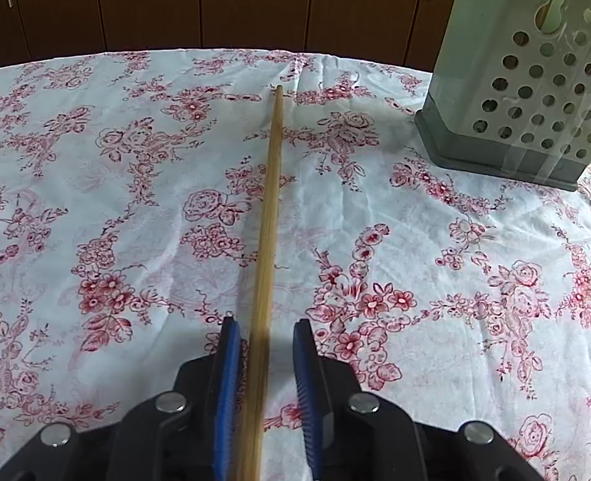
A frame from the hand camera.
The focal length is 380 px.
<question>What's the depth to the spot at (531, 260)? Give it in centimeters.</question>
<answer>17.1 cm</answer>
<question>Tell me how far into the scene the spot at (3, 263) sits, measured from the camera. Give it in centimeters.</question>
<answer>13.4 cm</answer>
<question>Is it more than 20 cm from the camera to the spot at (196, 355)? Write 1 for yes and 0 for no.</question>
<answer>0</answer>
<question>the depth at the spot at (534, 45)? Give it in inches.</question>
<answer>5.6 in</answer>
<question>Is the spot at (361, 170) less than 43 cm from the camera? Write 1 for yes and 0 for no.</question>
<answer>1</answer>
